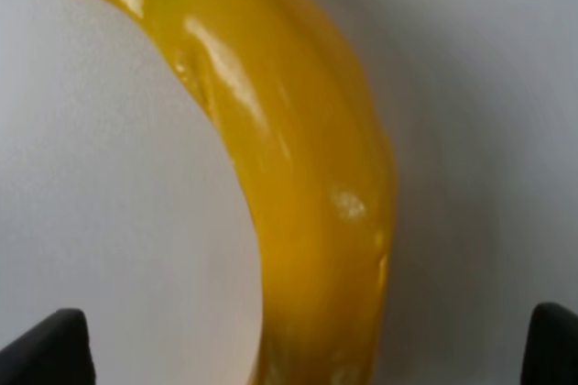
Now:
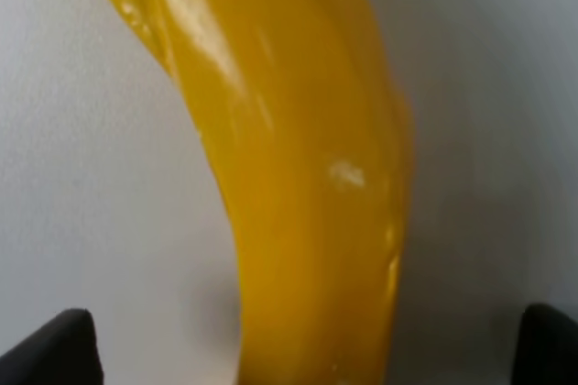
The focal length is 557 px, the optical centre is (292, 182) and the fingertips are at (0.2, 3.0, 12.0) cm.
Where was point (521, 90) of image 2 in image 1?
[480, 125]
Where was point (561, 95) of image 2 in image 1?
[512, 129]
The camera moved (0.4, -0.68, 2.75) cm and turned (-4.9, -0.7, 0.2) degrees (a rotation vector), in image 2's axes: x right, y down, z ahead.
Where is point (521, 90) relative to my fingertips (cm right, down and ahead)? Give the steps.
Same point in image 1: (480, 125)
Lens distortion: small
Corrected for the turn = (480, 125) rotated by (4.9, 0.7, -0.2) degrees = (490, 75)
Parallax in x = 490 - 521 = -31 px
Pixels from centre = 490 - 292 = 198 px
Depth = (focal length × move right - pixels from centre × move ahead) / parallax = (557 × 0.4 - 198 × 2.75) / (-31) = (222.8 - 544.5) / (-31) = -321.7 / (-31) = 10.4 cm
Right of the camera = (x - centre x) × depth / focal length = (521 - 292) × 10.4 / 557 = 4.3 cm
Down from the camera = (y - centre y) × depth / focal length = (90 - 182) × 10.4 / 557 = -1.7 cm
Offset = (right, down, depth) - fingertips = (4.3, -1.7, 10.4) - (0.2, 3.0, 12.0) = (4.1, -4.7, -1.6) cm
Between the fingers? no
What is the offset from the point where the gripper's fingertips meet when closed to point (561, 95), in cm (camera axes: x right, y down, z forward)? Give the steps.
Same point in image 1: (512, 129)
Lens distortion: small
Corrected for the turn = (512, 129) rotated by (4.9, 0.7, -0.2) degrees = (522, 79)
Parallax in x = 522 - 561 = -39 px
Pixels from centre = 522 - 292 = 230 px
Depth = (focal length × move right - pixels from centre × move ahead) / parallax = (557 × 0.4 - 230 × 2.75) / (-39) = (222.8 - 632.5) / (-39) = -409.7 / (-39) = 10.5 cm
Right of the camera = (x - centre x) × depth / focal length = (561 - 292) × 10.5 / 557 = 5.1 cm
Down from the camera = (y - centre y) × depth / focal length = (95 - 182) × 10.5 / 557 = -1.6 cm
Offset = (right, down, depth) - fingertips = (5.1, -1.6, 10.5) - (0.2, 3.0, 12.0) = (4.9, -4.6, -1.5) cm
Between the fingers? no
